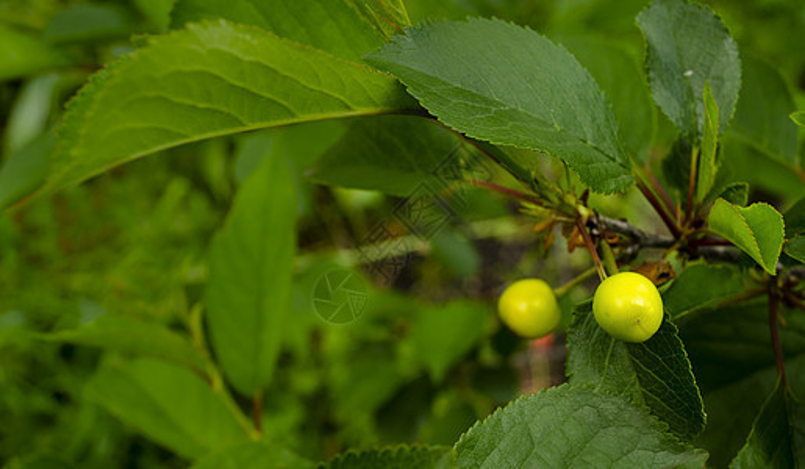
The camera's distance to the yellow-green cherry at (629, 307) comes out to 7.7 inches.
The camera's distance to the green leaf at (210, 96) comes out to 7.3 inches.
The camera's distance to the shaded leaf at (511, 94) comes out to 7.9 inches.
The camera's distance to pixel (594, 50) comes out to 11.9 inches.
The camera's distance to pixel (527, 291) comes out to 9.3 inches.
